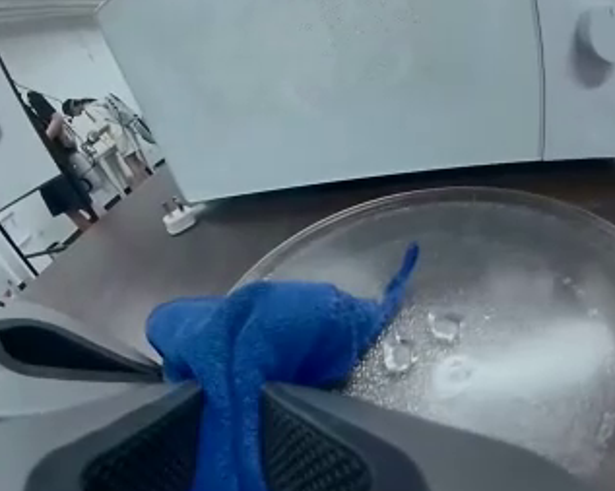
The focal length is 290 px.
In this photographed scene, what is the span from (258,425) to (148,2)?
1.056ft

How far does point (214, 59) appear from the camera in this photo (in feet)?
0.712

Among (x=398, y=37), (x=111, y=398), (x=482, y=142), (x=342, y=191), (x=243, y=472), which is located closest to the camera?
(x=111, y=398)

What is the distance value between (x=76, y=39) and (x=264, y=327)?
4.791 metres

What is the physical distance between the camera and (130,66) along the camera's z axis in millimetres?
231

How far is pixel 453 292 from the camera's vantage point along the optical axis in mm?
155

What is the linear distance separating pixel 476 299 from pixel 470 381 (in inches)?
1.75

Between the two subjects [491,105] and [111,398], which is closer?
[111,398]

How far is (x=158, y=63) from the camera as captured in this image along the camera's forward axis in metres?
0.225

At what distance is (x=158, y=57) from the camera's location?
22.1cm

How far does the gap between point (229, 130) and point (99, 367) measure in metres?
0.228

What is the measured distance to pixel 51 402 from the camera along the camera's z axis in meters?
0.069

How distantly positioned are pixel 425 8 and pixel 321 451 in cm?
24.6

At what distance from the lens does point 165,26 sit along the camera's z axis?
201mm

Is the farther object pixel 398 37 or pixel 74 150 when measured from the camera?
pixel 74 150

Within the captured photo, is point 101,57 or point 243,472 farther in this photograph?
point 101,57

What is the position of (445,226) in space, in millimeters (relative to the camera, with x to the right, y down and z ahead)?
(91, -12, 193)

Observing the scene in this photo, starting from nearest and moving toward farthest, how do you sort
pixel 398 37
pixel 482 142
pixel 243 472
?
pixel 243 472 → pixel 398 37 → pixel 482 142

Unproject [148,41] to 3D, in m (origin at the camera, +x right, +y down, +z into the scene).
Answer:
(-0.140, -0.195, 0.213)

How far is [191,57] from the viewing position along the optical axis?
218 millimetres

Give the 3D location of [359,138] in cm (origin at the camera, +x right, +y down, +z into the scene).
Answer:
(4.5, -8.7, 23.9)

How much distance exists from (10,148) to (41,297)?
173.7 centimetres

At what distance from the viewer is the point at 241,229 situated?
279 mm
